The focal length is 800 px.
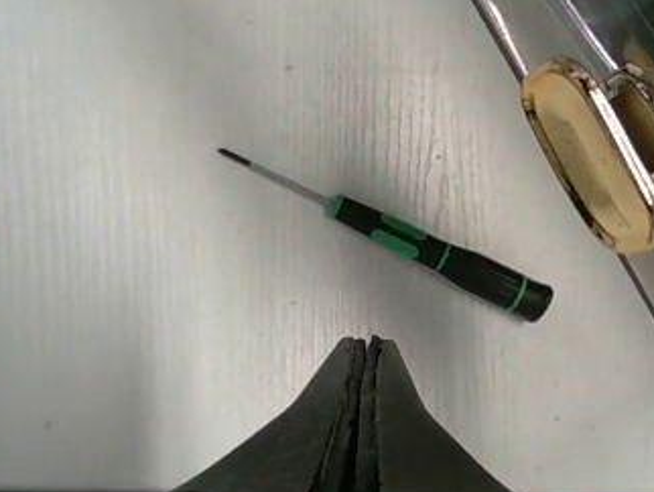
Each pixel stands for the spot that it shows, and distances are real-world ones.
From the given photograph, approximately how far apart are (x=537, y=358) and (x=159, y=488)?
6.42 inches

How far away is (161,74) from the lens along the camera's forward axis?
0.32 metres

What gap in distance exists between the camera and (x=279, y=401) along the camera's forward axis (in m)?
0.32

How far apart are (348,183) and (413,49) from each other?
2.54 inches

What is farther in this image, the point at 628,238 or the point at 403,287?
the point at 403,287

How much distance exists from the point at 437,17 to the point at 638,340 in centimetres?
16.7

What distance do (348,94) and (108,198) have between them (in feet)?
0.34

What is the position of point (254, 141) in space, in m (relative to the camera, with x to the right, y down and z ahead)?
(-0.028, -0.042, 0.326)

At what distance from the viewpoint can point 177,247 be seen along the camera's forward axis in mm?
319

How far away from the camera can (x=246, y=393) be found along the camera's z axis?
318 mm

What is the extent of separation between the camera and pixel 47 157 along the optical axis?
315mm

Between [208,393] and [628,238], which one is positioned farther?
[208,393]

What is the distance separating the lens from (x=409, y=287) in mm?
330

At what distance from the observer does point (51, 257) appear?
1.023ft

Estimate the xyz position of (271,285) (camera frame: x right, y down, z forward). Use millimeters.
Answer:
(-22, 16, 322)

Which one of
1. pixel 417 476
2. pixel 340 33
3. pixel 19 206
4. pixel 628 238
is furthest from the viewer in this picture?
pixel 340 33

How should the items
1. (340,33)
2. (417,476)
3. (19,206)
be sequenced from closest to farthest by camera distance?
(417,476) → (19,206) → (340,33)

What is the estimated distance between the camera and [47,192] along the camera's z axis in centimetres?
31.4

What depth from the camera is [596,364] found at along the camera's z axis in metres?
0.34

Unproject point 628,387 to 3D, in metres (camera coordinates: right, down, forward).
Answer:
(0.134, 0.063, 0.340)

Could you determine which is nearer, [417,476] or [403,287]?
[417,476]

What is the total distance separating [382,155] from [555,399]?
0.13m

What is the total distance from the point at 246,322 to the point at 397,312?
0.06 m
